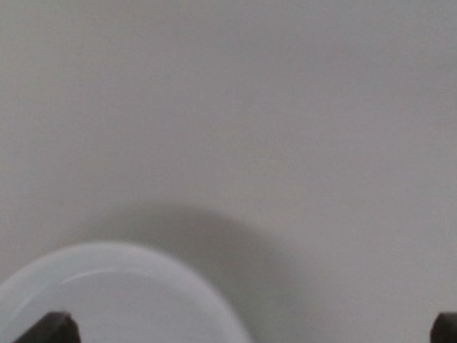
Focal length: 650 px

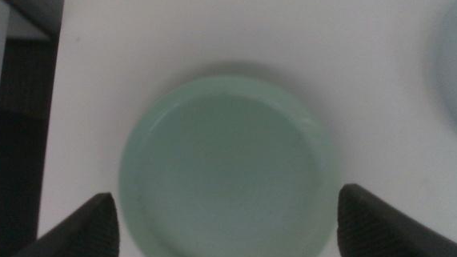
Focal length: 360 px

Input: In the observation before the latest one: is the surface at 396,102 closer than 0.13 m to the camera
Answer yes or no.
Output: No.
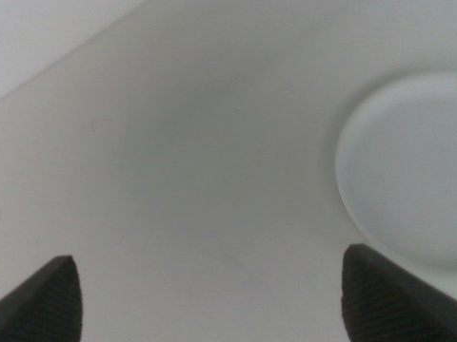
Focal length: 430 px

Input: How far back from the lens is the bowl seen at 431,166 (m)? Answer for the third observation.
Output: 0.395 m.
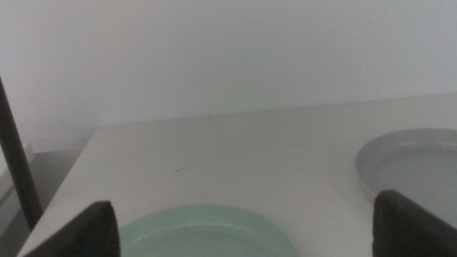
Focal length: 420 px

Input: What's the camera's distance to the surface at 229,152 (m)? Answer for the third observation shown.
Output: 0.456 m.
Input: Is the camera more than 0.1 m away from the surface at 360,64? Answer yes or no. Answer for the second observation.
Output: Yes.
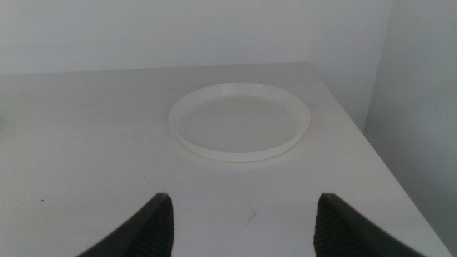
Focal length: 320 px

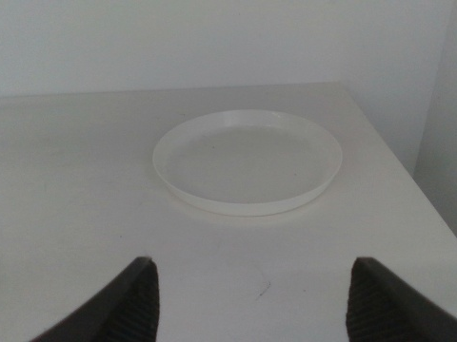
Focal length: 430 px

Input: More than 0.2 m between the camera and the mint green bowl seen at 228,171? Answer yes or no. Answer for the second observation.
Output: Yes.
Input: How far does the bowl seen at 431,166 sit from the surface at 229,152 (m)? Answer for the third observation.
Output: 0.189 m.
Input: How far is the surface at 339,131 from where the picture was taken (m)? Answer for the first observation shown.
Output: 0.334 m.
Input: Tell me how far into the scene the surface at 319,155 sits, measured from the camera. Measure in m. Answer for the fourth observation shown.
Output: 0.508 m.
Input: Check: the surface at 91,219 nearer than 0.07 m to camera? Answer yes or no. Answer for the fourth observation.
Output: No.
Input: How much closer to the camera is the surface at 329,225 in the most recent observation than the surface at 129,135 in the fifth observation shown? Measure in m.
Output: 0.073 m.
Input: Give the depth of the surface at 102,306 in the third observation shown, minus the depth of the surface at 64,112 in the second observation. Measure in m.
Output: 0.094 m.
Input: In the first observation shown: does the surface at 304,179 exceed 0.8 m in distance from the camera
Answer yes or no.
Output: No.
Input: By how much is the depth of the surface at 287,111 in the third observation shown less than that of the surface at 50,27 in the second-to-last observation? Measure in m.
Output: 0.109 m.
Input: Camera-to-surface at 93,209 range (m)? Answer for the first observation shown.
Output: 0.360 m.
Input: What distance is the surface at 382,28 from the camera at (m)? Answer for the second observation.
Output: 0.336 m.
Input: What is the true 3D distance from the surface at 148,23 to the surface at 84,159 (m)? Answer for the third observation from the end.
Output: 0.208 m.
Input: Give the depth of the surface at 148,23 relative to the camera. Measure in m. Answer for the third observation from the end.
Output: 0.596 m.
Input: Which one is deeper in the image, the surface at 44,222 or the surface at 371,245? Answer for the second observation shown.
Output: The surface at 44,222.
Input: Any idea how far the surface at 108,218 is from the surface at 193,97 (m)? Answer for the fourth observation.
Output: 0.539 m.
